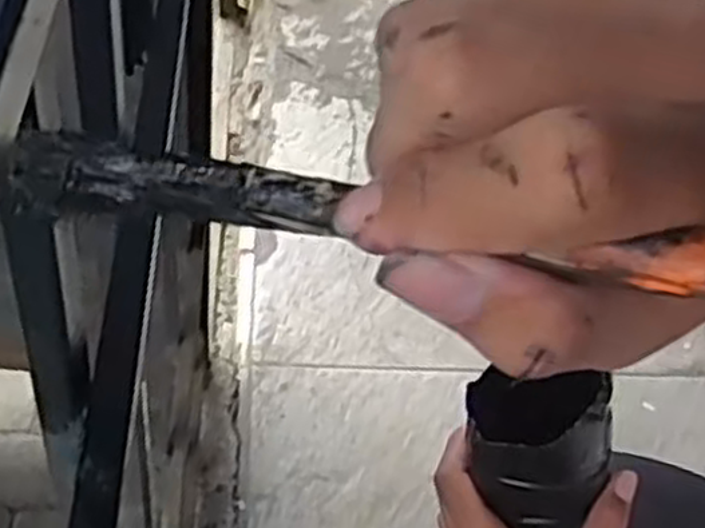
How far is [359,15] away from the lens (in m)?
1.61

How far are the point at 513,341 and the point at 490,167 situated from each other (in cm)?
3.9

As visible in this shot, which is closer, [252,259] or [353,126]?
[252,259]

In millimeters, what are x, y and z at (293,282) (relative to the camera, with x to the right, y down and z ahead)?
(-74, 24, 1200)

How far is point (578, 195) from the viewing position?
0.447 ft

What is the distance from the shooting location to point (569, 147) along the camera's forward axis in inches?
5.36

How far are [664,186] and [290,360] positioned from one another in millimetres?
992

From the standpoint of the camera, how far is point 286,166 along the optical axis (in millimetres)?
1358

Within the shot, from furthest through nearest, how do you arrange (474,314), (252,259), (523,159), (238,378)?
(252,259)
(238,378)
(474,314)
(523,159)

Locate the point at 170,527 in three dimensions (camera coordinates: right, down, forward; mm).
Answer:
(-140, 203, 736)

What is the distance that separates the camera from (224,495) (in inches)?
39.00

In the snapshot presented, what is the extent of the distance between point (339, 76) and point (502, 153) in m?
1.39

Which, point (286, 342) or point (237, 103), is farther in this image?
point (237, 103)

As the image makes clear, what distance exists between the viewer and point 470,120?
0.16 m

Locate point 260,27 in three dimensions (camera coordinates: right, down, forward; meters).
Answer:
(-0.155, -0.398, 1.597)

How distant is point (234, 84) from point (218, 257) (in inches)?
15.34

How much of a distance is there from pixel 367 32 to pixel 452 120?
1.49 metres

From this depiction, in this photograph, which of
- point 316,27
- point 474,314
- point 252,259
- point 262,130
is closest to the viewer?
point 474,314

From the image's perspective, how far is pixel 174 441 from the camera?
30.49 inches

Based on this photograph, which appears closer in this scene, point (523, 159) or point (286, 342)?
point (523, 159)

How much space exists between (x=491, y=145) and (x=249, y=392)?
0.96m

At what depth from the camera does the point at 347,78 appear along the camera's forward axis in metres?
1.51

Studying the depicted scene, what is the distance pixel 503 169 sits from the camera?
0.471 feet
